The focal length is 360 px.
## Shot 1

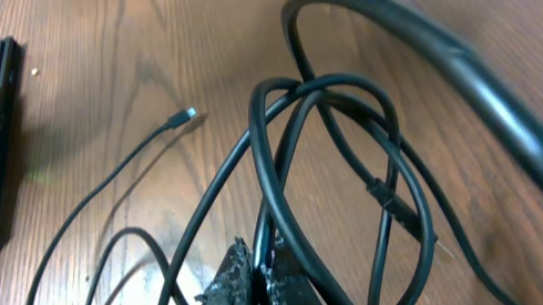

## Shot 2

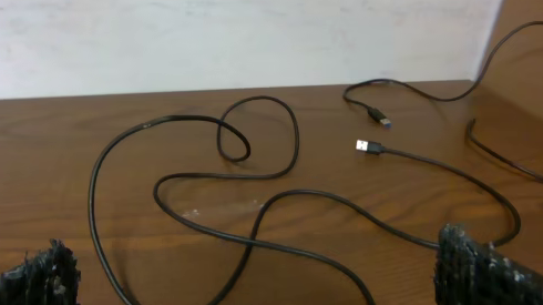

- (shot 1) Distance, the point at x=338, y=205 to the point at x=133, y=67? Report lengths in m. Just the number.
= 0.286
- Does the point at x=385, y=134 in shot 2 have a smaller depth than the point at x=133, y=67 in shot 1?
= no
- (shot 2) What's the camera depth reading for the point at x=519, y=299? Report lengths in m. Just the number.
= 0.068
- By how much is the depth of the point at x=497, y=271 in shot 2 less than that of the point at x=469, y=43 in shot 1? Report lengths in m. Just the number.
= 0.270
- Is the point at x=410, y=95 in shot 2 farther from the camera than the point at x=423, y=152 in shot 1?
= yes
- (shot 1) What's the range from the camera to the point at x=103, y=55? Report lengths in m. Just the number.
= 0.433
